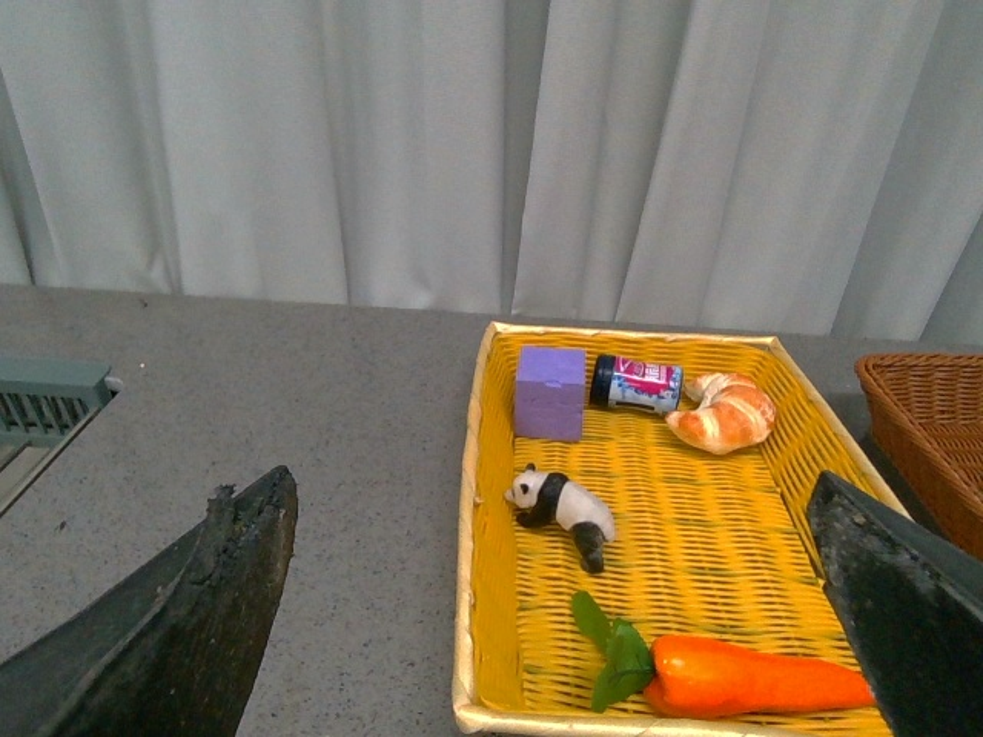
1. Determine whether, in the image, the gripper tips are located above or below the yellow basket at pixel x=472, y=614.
above
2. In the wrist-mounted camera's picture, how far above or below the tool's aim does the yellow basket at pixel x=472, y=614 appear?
19.7 cm down
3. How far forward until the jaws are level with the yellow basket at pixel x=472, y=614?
13.3 cm
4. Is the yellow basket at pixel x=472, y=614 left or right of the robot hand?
left
